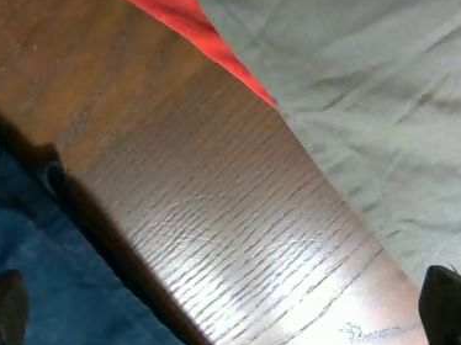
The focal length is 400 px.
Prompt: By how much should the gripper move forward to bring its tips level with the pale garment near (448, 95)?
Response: The pale garment near (448, 95) is 0.125 m ahead.

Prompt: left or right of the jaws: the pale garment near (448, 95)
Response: Right for the pale garment near (448, 95).

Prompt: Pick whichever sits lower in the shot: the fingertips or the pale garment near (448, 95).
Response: The fingertips are lower in the shot.

